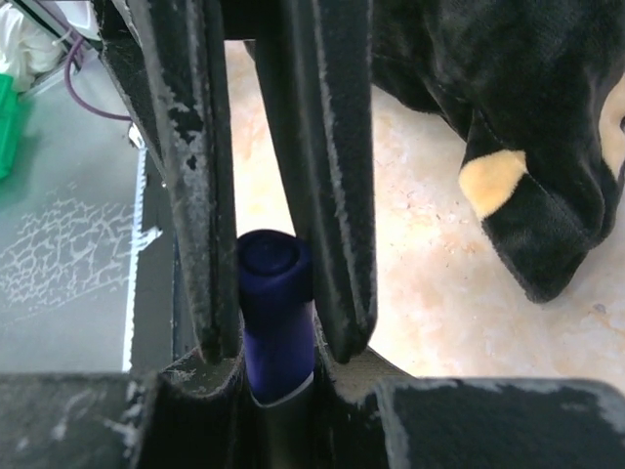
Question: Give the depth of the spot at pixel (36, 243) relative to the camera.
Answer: Close to 574 mm.

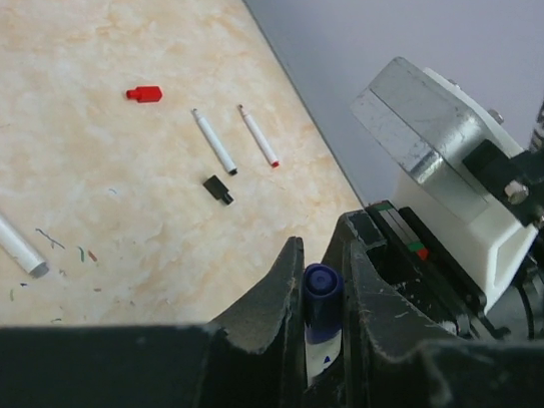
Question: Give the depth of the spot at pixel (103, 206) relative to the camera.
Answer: Close to 387 mm.

